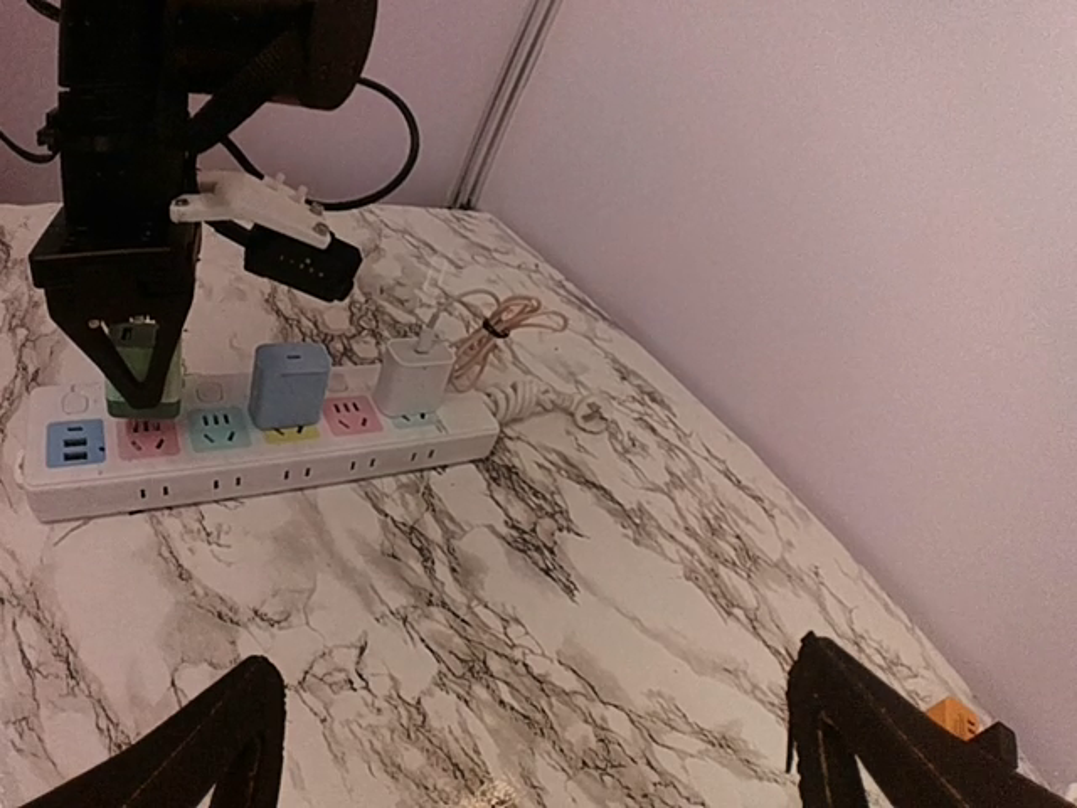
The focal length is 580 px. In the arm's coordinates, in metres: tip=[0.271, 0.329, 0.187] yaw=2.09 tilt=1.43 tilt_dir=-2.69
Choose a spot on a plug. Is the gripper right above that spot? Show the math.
Plug: at (416, 369)
Spot straight below the gripper: below the image
Gap right in the image ≈ -0.026 m
Gap up in the image ≈ 0.251 m
Image right, in the arm's axes = (cos(yaw), sin(yaw)) = (cos(2.09), sin(2.09)) = (-0.496, 0.868)
Image up, in the arm's axes = (-sin(yaw), cos(yaw)) = (-0.868, -0.496)
Move = gap right · image right + gap up · image up = -0.026 · (-0.496, 0.868) + 0.251 · (-0.868, -0.496) = (-0.205, -0.147) m
Goal = tip + move = (0.271, 0.329) + (-0.205, -0.147) = (0.066, 0.182) m
Length of the move = √((-0.205)² + (-0.147)²) = 0.252 m
Lined up (within 0.02 m)? 0.252 ≥ 0.02, so no
